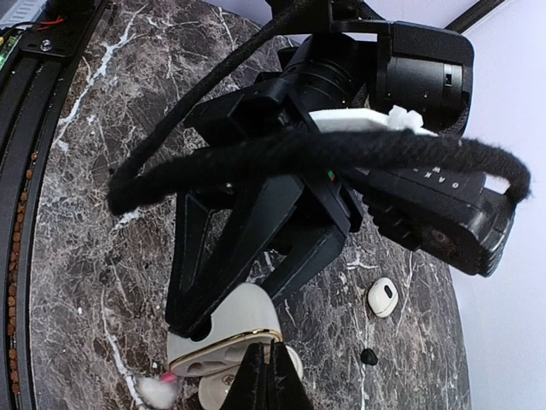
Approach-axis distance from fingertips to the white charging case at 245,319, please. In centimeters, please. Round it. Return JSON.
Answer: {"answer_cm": 1}
